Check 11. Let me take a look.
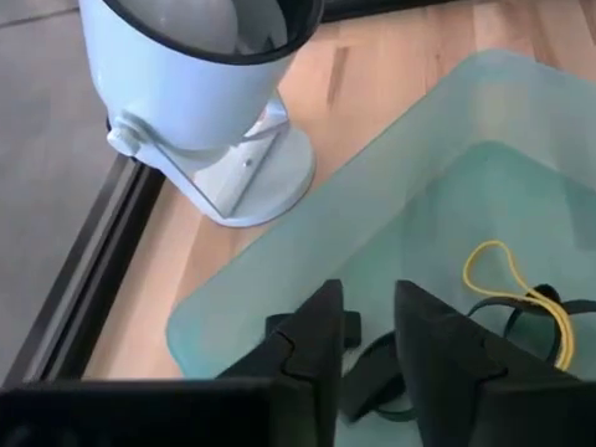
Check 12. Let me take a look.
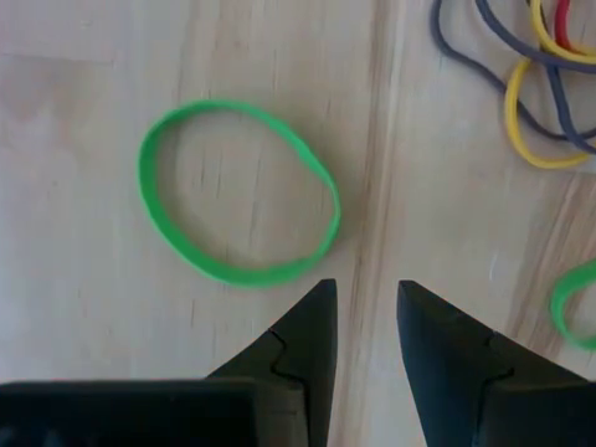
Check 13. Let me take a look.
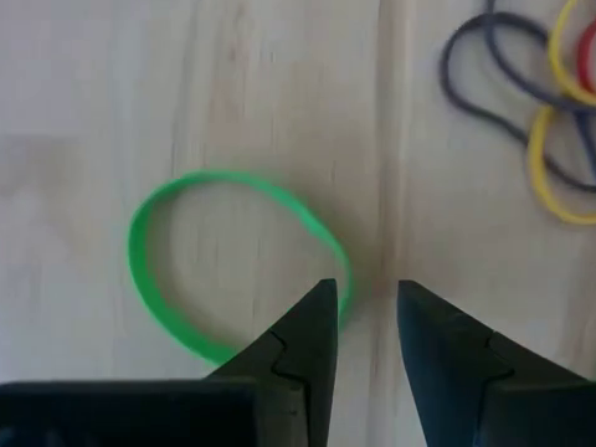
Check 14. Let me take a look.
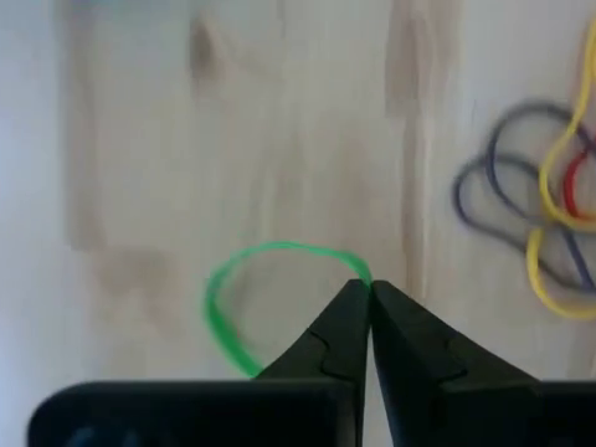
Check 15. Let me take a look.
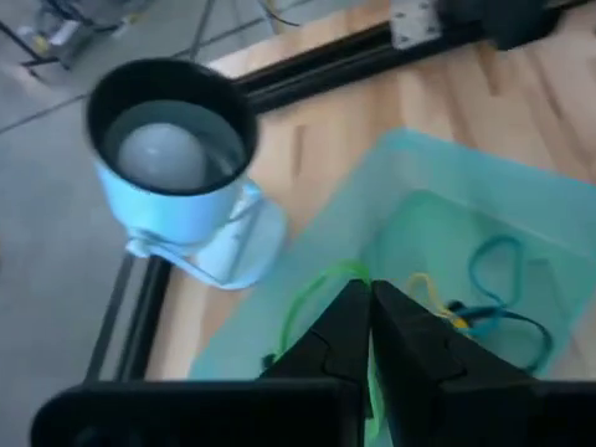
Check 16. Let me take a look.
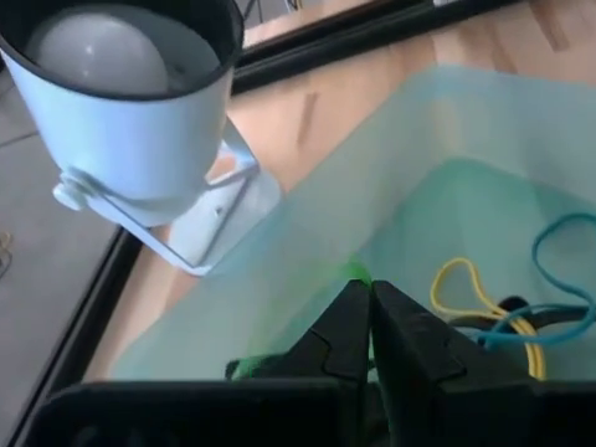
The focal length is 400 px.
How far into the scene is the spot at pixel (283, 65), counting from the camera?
44.7 cm
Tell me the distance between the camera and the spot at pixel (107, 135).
19.8 cm
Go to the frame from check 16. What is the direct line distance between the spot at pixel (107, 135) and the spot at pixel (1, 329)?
213.1 cm
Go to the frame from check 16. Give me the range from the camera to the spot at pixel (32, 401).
27.6 cm
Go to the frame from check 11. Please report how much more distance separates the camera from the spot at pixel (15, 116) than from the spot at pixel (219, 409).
222.2 cm
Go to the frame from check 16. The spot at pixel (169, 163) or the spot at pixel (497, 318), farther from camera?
the spot at pixel (169, 163)
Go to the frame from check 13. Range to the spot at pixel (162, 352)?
11.8 cm
